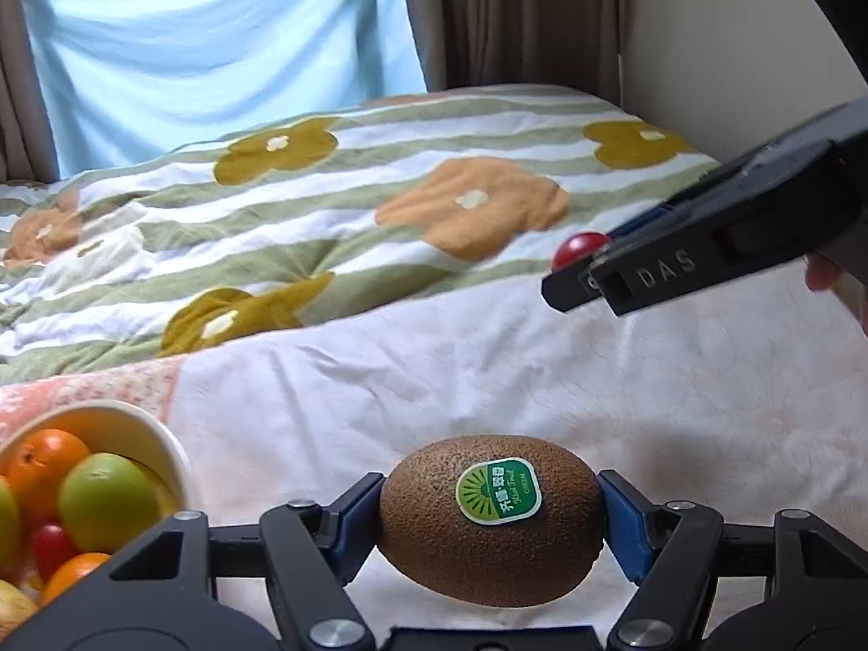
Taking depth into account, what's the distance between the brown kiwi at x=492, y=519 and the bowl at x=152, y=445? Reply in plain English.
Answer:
The bowl at x=152, y=445 lies at a distance from the brown kiwi at x=492, y=519 of about 19.3 cm.
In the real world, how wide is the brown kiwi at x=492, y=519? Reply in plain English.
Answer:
A gripper closing on the brown kiwi at x=492, y=519 needs an opening of about 5.6 cm.
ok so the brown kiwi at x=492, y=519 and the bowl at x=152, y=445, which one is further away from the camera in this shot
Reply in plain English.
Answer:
Checking the brown kiwi at x=492, y=519 against the bowl at x=152, y=445, the farther from the camera turns out to be the bowl.
